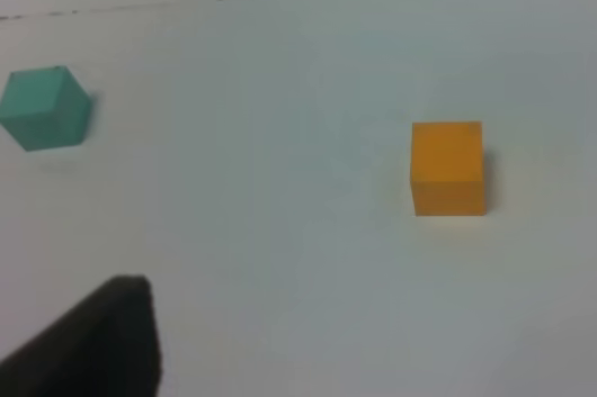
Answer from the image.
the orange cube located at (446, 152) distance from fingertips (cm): 27.1
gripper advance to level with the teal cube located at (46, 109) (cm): 32.3
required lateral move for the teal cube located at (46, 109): left
